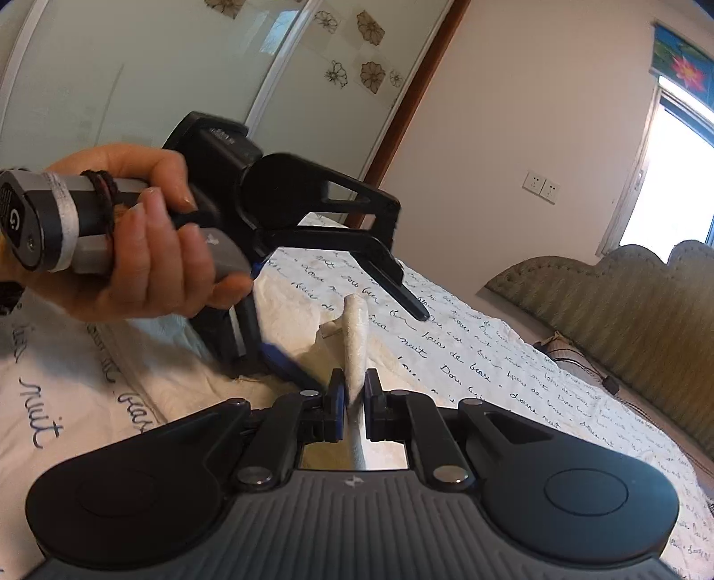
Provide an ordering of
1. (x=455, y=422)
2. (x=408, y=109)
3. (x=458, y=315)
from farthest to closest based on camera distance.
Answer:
(x=408, y=109), (x=458, y=315), (x=455, y=422)

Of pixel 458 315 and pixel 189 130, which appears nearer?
pixel 189 130

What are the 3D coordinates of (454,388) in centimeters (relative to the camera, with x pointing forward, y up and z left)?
(34.7, -9.2, -10.5)

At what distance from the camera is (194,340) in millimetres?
216

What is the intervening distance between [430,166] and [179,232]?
5.413 ft

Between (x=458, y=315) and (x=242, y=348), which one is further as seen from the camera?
(x=458, y=315)

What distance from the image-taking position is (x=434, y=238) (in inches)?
62.77

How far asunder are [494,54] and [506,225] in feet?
3.219

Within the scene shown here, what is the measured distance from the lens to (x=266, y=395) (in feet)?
0.673

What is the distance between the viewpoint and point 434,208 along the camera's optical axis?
62.31 inches

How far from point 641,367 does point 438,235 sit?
1.166 metres

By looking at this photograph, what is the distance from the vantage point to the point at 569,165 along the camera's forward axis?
1208mm

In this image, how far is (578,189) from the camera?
1203 millimetres

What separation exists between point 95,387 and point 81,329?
5.7 centimetres

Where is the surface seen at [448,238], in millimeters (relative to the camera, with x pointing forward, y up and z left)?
(1554, 318, -440)

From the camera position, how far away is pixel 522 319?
1.368 m

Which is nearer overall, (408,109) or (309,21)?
(309,21)

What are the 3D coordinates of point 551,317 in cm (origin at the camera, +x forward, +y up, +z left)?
(126.1, -5.7, -83.4)

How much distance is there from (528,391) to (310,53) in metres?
1.266

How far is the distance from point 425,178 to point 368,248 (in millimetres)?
1588

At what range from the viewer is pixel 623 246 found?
3.535ft

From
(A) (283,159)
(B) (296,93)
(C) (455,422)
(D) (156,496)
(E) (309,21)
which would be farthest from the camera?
(B) (296,93)

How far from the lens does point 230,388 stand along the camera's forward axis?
19.6 cm
